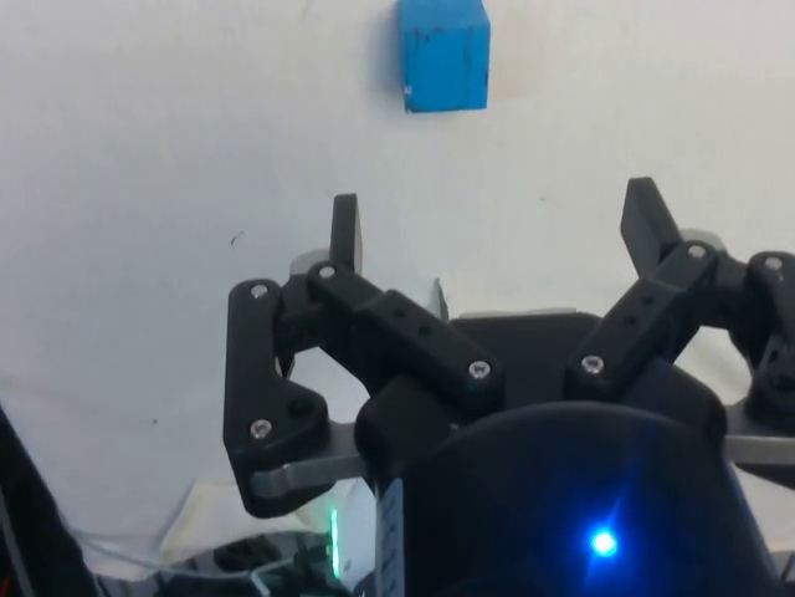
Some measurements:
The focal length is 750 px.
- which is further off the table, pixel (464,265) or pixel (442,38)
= pixel (442,38)
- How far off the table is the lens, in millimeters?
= 472
